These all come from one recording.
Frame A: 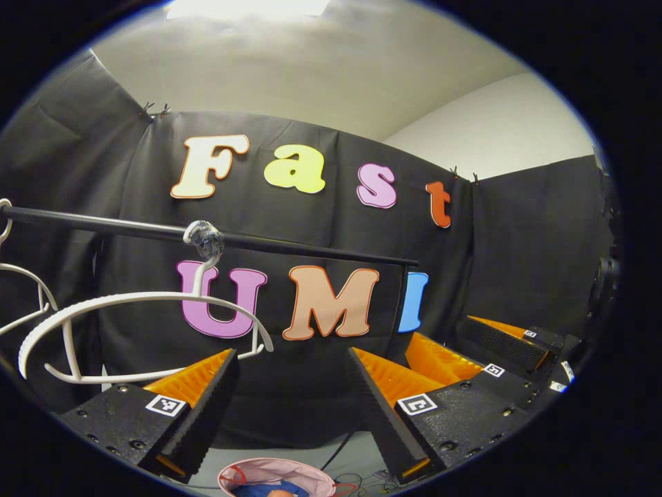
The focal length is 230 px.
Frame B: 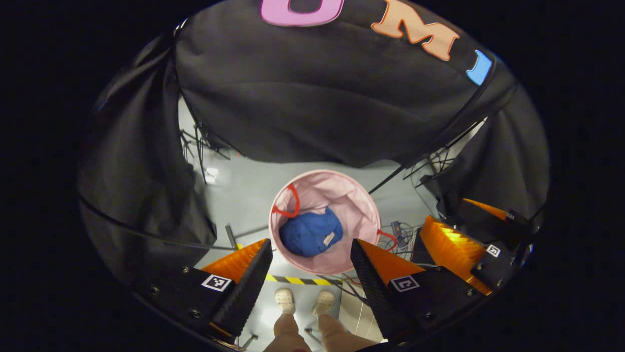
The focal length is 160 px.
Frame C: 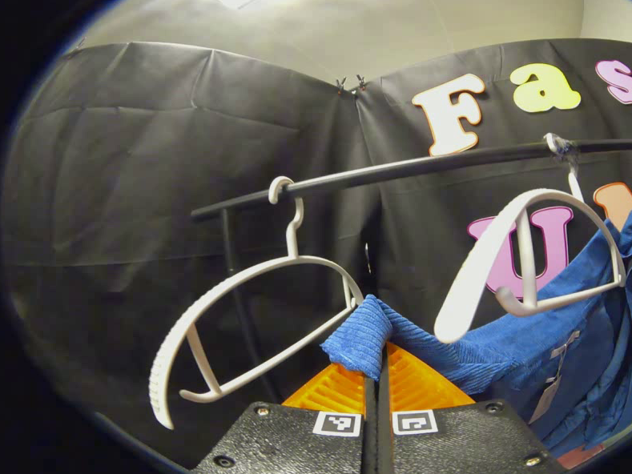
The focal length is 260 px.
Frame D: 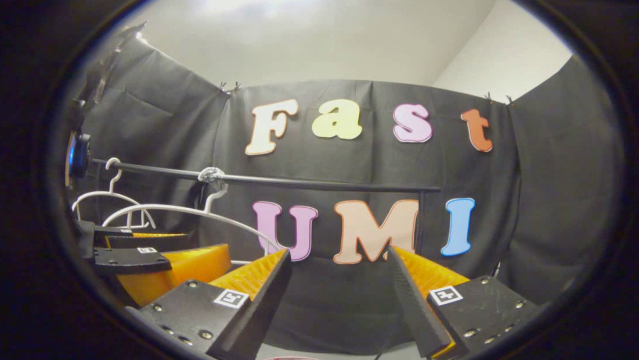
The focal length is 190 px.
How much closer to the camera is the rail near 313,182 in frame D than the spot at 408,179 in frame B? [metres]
0.88 m
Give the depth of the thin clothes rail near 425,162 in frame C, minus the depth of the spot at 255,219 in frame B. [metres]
-0.68 m
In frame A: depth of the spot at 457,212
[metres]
0.90 m
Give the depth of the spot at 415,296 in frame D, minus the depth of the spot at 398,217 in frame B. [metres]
-1.04 m
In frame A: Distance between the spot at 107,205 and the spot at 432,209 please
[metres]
1.24 m
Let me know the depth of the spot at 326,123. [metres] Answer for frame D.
0.86 m
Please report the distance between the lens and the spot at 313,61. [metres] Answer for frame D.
1.17 m
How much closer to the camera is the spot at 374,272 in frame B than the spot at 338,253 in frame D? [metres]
0.60 m
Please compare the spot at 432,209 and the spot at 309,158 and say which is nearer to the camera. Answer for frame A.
The spot at 309,158
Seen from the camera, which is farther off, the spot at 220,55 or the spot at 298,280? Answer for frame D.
The spot at 220,55
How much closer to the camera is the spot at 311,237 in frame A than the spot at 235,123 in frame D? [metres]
0.32 m
